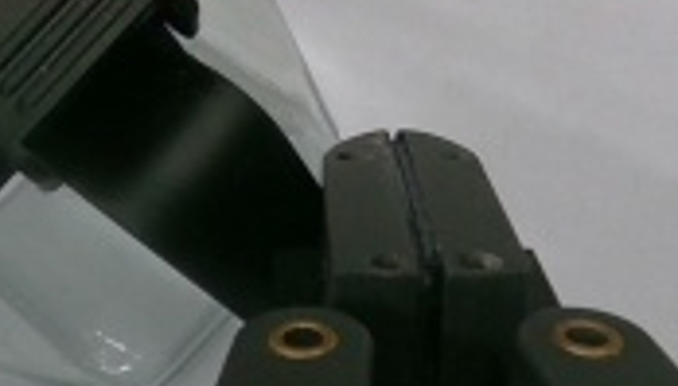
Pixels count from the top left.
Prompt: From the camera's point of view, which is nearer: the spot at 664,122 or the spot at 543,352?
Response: spot at 543,352

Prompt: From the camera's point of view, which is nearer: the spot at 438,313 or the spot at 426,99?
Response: spot at 438,313

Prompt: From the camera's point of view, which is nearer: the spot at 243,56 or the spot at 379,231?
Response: spot at 379,231

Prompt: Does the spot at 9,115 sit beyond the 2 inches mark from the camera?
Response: Yes.

